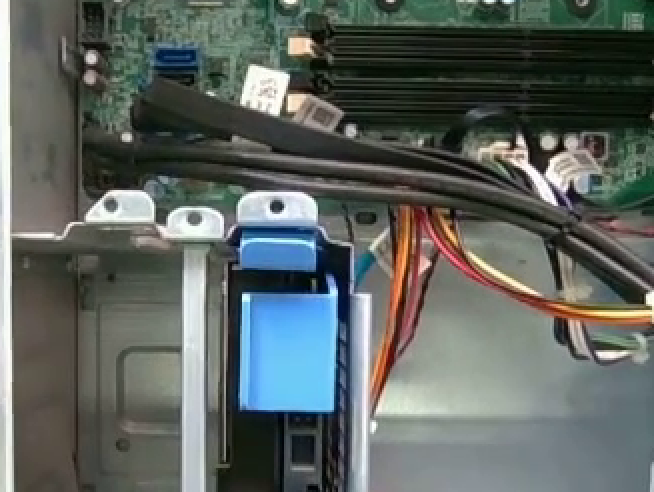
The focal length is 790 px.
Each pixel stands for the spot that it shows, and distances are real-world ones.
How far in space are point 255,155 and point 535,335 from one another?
15.5 cm

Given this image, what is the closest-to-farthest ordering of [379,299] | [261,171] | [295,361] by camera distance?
[295,361]
[261,171]
[379,299]

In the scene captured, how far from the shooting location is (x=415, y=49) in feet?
1.025

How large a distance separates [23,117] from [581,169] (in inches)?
7.87

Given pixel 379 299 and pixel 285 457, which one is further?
pixel 379 299

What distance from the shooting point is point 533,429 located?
0.332 meters

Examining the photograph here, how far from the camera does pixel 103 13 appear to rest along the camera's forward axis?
1.017 feet

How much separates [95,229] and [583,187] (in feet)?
0.676

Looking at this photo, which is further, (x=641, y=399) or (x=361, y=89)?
(x=641, y=399)

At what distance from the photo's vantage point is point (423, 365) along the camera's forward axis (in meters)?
0.330

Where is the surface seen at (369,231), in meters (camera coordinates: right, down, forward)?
(0.016, -0.005, 0.312)

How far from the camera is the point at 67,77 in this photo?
28.8cm

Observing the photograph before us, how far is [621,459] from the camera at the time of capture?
1.096 ft

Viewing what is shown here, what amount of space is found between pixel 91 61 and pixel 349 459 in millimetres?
199

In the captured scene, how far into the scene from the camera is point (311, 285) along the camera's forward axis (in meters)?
0.178

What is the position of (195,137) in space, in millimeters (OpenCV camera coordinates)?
(-43, -35, 258)

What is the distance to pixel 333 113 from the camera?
26.0 cm

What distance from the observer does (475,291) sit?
33.4 cm

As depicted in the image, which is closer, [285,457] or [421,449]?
[285,457]

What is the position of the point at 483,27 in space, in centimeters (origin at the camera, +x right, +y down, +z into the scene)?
(5.9, -8.4, 31.8)

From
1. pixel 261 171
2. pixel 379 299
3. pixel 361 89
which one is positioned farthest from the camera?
pixel 379 299

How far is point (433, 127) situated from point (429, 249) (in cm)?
4.9
